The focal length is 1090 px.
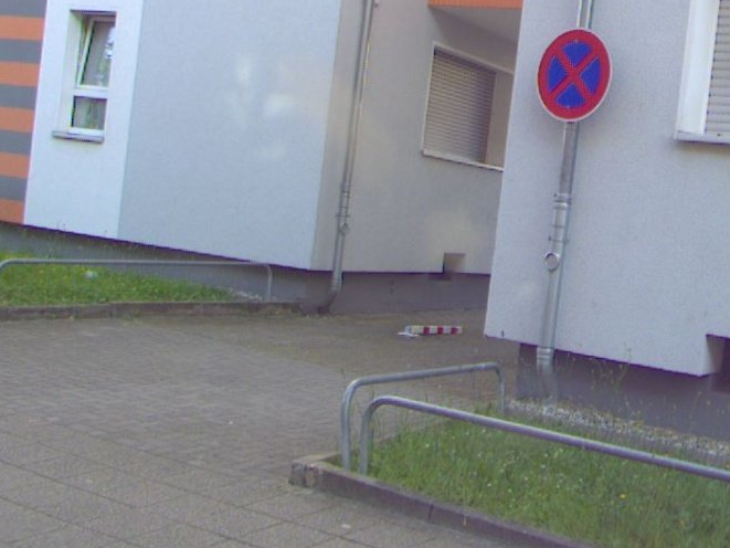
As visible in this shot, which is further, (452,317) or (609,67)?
(452,317)

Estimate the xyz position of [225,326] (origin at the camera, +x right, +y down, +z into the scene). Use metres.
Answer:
(-1.29, 0.49, 11.04)

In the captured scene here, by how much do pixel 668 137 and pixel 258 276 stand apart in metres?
6.93

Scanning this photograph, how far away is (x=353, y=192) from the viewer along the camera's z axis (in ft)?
41.5

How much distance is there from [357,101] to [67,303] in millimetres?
3678

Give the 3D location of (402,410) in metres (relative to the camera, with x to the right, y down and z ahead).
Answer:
(0.28, 0.90, 7.56)

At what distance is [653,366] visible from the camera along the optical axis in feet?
22.1

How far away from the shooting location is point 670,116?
6706 mm

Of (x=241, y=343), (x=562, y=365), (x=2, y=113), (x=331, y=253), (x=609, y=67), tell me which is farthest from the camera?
(x=2, y=113)

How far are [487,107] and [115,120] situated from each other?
486cm

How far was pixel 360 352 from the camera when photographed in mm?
10092

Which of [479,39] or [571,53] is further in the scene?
[479,39]

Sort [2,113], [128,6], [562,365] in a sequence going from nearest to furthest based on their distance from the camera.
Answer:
[562,365], [128,6], [2,113]

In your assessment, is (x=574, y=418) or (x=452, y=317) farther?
(x=452, y=317)

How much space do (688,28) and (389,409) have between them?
125 inches

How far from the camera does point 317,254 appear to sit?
12264 millimetres

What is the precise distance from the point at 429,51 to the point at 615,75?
6827 millimetres

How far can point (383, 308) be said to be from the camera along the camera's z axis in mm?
13682

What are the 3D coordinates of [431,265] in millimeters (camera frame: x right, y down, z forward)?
(885, -100, 14108)

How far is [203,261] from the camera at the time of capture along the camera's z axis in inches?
526

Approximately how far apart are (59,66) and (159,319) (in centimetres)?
494

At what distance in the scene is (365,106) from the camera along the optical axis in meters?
12.6

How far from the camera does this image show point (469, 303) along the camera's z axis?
607 inches
